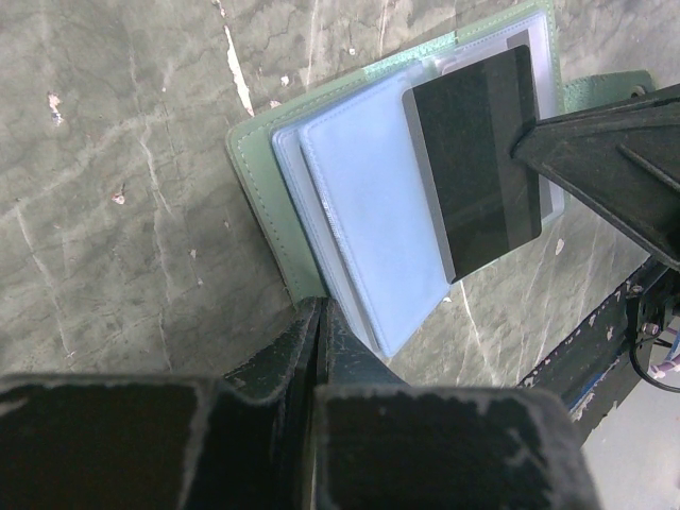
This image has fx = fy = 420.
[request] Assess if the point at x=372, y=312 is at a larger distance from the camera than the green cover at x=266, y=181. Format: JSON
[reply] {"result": true}
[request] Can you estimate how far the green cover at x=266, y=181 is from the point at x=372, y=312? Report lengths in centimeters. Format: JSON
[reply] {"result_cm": 6.1}
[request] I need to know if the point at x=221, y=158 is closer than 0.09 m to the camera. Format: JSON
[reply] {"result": false}
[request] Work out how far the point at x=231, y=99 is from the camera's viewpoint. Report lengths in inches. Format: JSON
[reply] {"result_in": 4.8}
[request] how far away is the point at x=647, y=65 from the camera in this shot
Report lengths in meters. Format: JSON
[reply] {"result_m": 0.275}
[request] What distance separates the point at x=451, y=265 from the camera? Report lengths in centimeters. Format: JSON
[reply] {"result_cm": 17.7}
